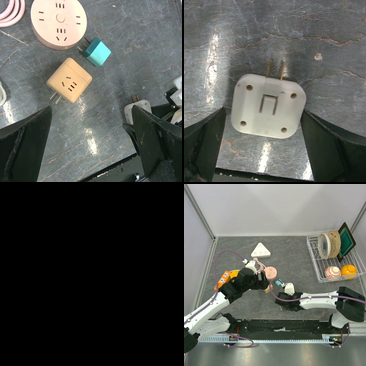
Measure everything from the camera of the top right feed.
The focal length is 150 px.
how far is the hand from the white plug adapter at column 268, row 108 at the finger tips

1.6 centimetres.

